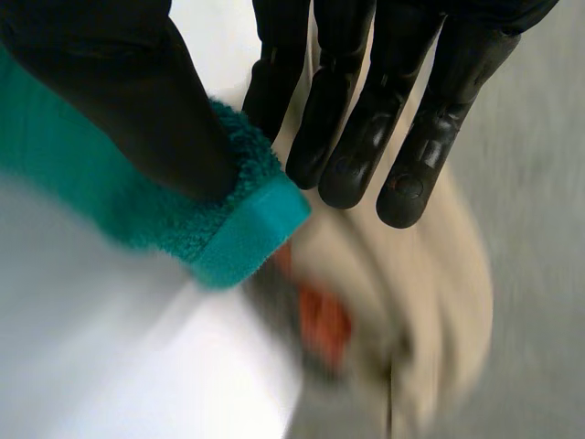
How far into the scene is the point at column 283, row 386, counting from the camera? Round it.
27 centimetres
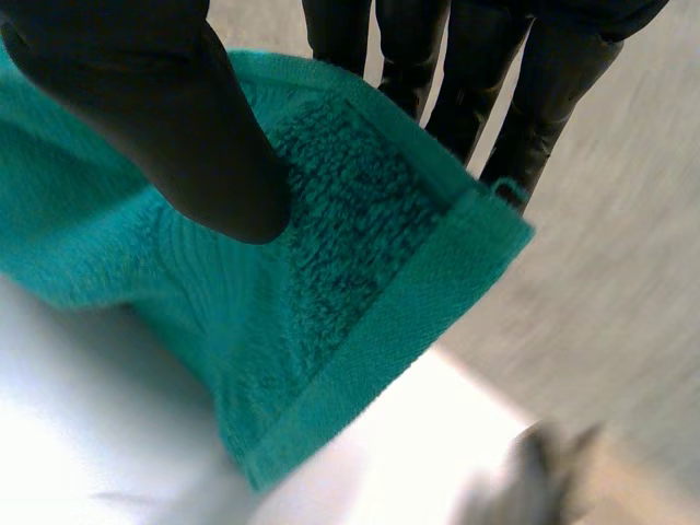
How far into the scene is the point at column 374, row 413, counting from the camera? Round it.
48 centimetres
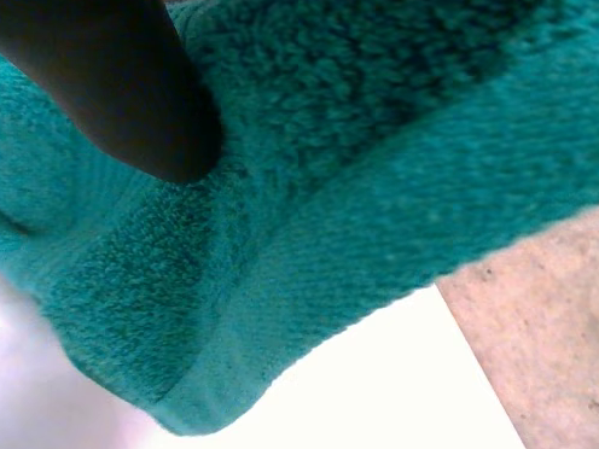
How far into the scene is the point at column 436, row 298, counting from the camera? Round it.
68 centimetres
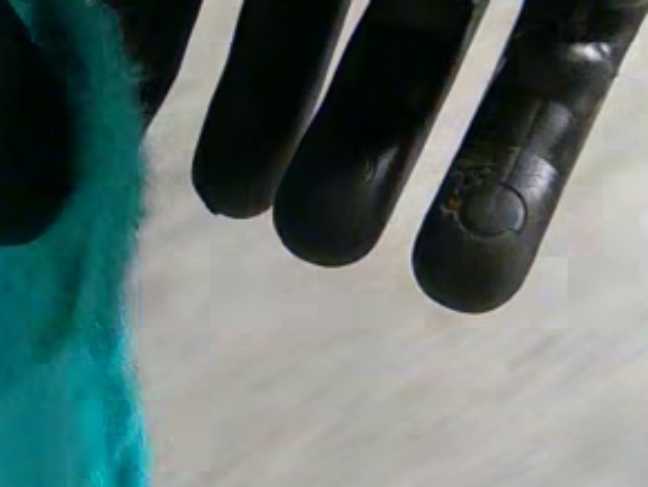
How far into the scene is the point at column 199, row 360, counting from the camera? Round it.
56 centimetres
